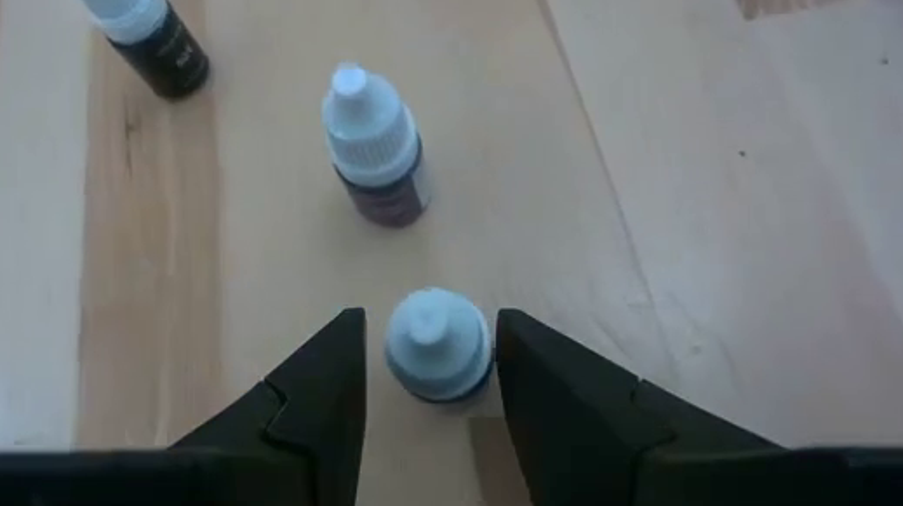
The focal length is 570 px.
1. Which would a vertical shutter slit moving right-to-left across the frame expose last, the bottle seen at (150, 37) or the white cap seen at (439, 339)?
The bottle.
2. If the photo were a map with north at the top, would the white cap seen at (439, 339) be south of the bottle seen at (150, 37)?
Yes.
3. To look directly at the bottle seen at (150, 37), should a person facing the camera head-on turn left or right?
Right.
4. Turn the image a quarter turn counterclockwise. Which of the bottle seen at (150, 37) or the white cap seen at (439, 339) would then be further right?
The white cap.
